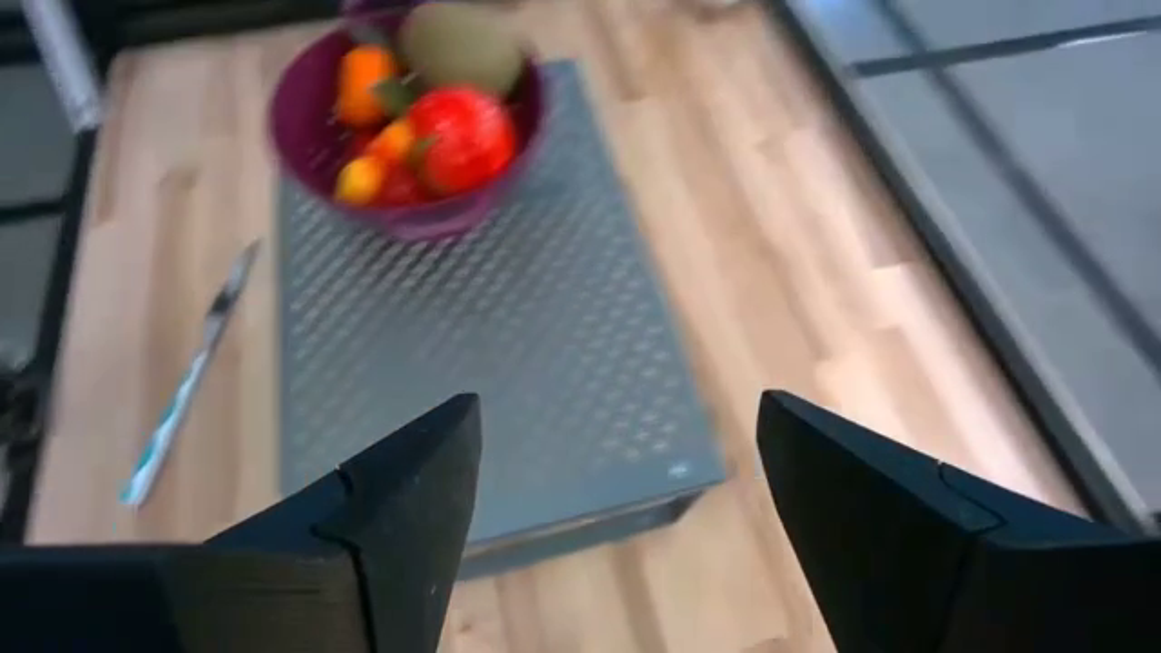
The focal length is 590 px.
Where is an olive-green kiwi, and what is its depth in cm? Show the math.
Position in the image: (459, 42)
Endpoints: (397, 36), (526, 56)
Span in the image = sqrt((526 - 397)^2 + (56 - 36)^2) = 131 px
Real span: about 7.6 cm
Distance = focal length * real span / span in the image = 590 * 7.6 / 131 = 34.2 cm
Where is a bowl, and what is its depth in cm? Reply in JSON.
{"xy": [427, 207], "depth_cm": 28.3}
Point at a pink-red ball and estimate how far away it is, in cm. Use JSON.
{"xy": [459, 135], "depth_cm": 28.4}
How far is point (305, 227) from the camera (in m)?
0.364
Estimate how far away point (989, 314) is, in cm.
47.8
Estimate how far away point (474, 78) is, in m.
0.325
